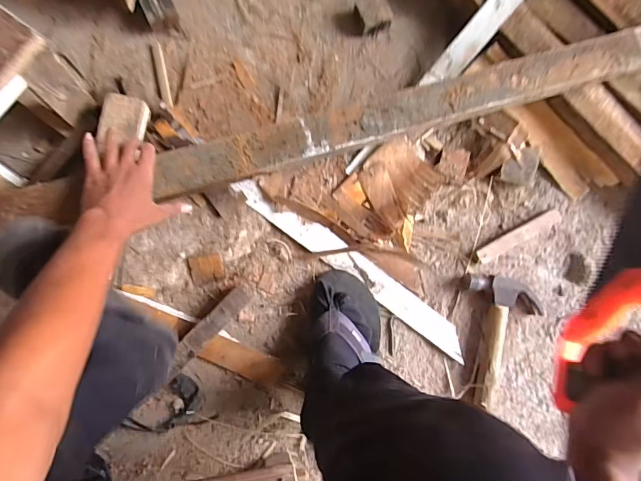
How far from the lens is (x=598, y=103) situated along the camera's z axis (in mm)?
751

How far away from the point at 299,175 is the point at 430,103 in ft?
0.73

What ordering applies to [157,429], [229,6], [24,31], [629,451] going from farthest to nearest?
1. [229,6]
2. [157,429]
3. [24,31]
4. [629,451]

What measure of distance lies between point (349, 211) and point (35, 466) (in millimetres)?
551

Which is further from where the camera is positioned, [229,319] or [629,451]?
[229,319]

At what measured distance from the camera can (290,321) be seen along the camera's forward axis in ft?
2.32

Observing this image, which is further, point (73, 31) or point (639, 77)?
point (639, 77)

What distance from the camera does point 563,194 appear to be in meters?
0.80

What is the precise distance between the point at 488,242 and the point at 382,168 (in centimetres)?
22.5

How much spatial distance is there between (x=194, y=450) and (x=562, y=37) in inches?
34.86

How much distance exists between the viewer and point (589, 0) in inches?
29.29

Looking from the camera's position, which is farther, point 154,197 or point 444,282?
point 444,282

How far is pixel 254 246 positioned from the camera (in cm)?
69.3

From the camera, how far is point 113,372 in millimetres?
432

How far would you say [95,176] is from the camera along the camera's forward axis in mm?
507

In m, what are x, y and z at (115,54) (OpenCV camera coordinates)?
(-0.345, -0.311, 0.683)

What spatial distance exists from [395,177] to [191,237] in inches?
13.69

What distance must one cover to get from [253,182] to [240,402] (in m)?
0.35

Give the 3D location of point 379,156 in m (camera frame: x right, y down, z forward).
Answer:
(0.094, -0.138, 0.713)

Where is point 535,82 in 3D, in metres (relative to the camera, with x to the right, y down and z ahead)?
(0.310, -0.231, 0.662)

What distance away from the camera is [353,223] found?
715 millimetres

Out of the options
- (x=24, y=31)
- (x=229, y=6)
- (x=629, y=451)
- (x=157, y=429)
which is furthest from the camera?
(x=229, y=6)

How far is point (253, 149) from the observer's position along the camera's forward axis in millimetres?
578
